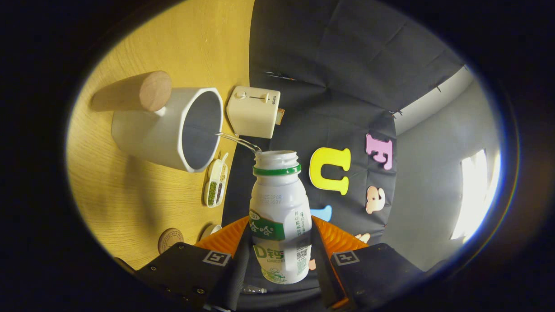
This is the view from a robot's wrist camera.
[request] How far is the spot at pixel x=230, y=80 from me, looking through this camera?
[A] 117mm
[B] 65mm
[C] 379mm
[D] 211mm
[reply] C
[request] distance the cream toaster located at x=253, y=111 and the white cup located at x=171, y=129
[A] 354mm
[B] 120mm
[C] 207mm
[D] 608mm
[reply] A
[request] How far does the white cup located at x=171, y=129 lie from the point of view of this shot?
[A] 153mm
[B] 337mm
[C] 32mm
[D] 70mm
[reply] D
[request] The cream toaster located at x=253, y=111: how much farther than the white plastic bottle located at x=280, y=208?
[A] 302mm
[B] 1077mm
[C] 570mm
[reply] A
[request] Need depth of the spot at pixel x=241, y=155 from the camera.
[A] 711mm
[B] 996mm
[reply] A
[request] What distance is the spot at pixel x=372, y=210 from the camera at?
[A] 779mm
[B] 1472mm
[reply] A
